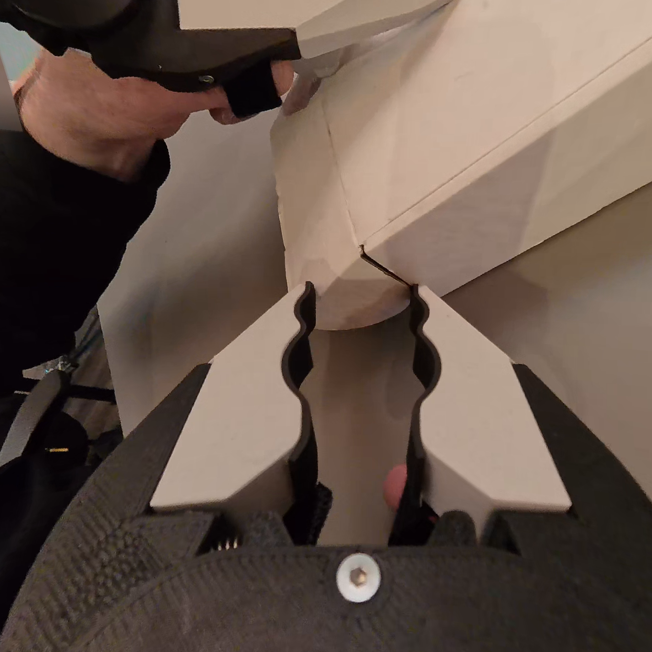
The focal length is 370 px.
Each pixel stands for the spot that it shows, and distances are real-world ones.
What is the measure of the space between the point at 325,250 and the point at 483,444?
0.099m

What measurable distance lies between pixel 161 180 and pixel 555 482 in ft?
0.952

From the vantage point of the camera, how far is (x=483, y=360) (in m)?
0.090

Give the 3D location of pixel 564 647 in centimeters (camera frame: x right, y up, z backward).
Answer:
(2.8, -3.8, -4.1)

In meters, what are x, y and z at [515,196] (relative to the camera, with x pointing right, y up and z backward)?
(0.061, 0.042, -0.112)

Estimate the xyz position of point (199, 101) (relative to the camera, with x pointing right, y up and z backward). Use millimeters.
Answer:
(-58, 107, -181)

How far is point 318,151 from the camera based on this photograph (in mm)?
168

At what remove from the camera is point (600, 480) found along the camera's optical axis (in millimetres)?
62

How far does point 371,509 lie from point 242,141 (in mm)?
345

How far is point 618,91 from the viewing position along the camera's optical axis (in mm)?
85

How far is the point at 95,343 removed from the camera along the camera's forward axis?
2.619 meters

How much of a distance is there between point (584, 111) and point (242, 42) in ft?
0.378

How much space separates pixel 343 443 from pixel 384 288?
0.267ft

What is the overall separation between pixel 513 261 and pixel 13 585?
329 mm

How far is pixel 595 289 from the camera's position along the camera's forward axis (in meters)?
0.120

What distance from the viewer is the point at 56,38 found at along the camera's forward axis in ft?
0.473

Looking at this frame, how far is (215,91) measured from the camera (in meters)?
0.174

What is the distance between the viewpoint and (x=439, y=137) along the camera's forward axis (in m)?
0.119
